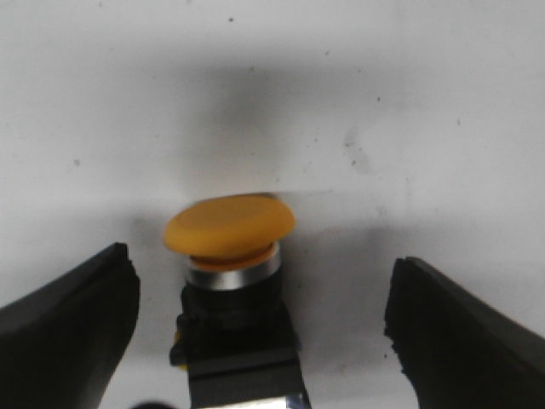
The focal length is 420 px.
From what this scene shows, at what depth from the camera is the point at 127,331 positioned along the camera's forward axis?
0.344 feet

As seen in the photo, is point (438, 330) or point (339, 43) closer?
point (438, 330)

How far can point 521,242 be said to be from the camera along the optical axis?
15.5cm

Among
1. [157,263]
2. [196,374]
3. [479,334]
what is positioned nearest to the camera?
[479,334]

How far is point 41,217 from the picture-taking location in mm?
136

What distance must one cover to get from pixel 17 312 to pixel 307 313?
0.317 feet

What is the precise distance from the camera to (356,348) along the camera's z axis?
15.4cm

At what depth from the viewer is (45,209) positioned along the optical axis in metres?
0.135

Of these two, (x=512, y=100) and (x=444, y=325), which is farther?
(x=512, y=100)

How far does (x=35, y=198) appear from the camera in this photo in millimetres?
135

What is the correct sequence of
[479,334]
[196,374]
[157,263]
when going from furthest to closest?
[157,263] → [196,374] → [479,334]

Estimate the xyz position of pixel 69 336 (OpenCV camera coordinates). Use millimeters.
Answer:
(-39, 29, 81)

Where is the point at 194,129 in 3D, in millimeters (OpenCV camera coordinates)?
(-26, -18, 137)

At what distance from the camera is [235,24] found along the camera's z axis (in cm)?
13.4

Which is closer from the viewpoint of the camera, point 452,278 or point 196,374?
point 196,374

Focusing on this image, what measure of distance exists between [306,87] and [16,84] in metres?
0.090

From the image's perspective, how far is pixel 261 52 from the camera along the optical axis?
0.136 m

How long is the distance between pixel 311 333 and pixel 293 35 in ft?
0.340

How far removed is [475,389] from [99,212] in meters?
0.115

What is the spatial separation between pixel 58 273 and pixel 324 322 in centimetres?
9.2

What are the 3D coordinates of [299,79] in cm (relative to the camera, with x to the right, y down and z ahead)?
(0.9, -3.5, 13.8)

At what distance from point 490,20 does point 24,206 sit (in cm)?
16.6

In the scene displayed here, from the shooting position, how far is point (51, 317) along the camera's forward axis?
0.077m
